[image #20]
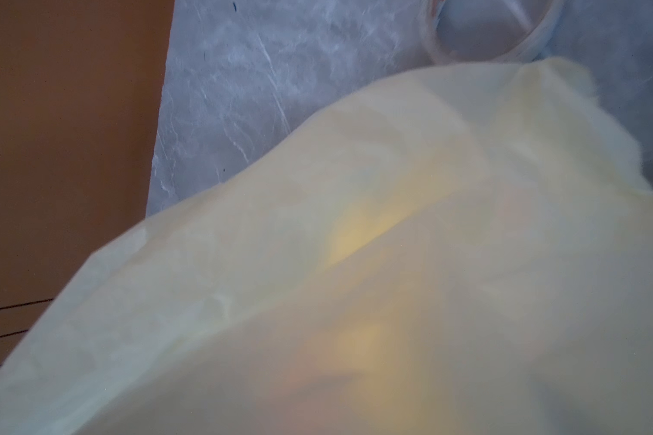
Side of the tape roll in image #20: right.
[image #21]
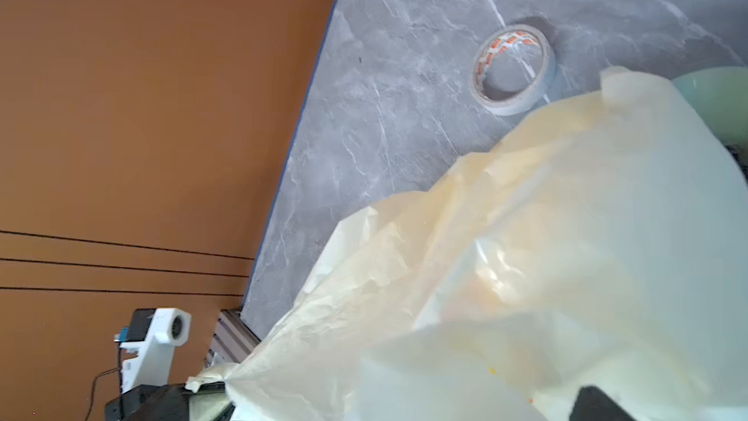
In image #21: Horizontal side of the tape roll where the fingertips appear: left
